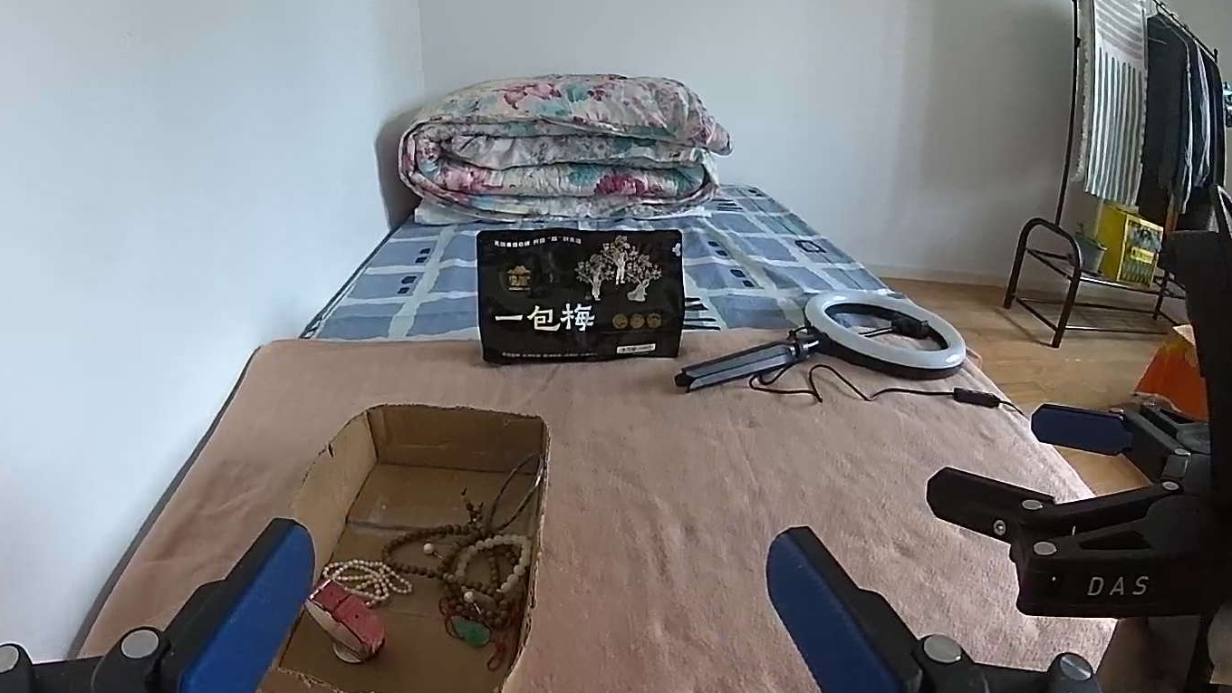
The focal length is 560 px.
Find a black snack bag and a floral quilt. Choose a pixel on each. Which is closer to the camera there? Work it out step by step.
Black snack bag: at (560, 294), depth ≈ 62.8 cm
Floral quilt: at (544, 147), depth ≈ 117.7 cm
Comparison: 62.8 < 117.7
Closer: black snack bag
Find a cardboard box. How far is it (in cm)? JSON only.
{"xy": [404, 466], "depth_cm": 49.1}
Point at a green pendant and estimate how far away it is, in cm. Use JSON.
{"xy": [469, 630], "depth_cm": 33.6}
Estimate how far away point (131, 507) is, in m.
0.410
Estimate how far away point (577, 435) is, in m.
0.538
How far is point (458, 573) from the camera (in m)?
0.381
